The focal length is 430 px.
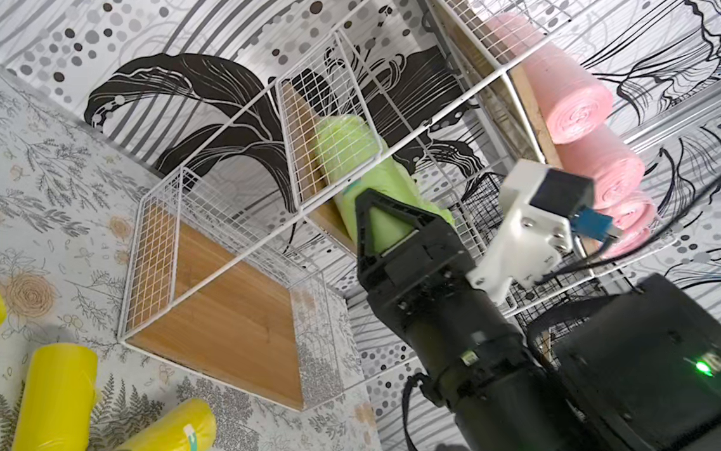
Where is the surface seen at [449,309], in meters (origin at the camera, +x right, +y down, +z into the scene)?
(0.049, 0.046, 0.267)

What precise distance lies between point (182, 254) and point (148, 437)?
0.776 feet

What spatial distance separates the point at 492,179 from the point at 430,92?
23.5 centimetres

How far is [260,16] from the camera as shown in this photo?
512mm

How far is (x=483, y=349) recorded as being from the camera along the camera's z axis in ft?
0.82

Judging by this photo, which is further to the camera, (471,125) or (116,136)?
(471,125)

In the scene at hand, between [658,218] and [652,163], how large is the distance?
0.315ft

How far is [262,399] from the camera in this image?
553 millimetres

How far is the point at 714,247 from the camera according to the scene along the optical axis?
0.73 m

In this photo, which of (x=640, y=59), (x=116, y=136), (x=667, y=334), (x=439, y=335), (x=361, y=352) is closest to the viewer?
(x=667, y=334)

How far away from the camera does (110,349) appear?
1.267 feet

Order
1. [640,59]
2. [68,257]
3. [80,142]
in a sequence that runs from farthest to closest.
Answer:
[640,59] > [80,142] > [68,257]

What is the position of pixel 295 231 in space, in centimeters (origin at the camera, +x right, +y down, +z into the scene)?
(-12.7, 1.1, 79.8)

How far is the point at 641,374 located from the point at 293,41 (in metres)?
0.49

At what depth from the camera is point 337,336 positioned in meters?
0.83

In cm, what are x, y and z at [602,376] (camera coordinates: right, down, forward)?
(10.4, 6.3, 21.4)

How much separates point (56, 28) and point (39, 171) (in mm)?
165

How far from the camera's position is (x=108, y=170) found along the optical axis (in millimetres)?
495

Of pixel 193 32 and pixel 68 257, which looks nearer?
pixel 68 257

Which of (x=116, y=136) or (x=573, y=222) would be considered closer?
(x=573, y=222)

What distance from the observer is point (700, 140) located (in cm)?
80.0

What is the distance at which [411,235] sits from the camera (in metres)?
0.27

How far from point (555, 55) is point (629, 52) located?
425 millimetres
